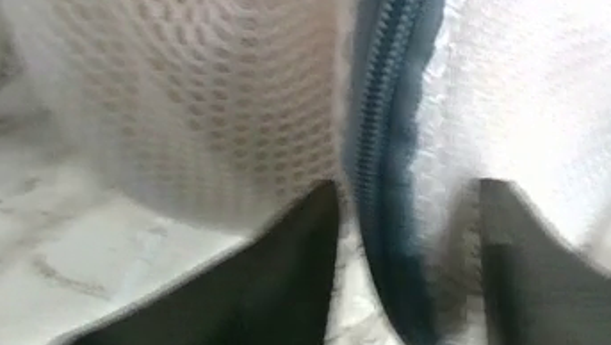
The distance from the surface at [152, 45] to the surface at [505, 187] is 6.9 cm.
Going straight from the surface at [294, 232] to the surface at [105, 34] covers 5.9 cm.
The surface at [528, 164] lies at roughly 16.0 cm from the camera.
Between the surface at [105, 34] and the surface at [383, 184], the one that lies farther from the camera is the surface at [105, 34].
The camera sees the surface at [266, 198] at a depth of 16.4 cm.
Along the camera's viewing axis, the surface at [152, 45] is 14.7 cm out.
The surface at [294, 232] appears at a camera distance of 11.7 cm.
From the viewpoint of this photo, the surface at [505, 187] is 13.0 cm away.
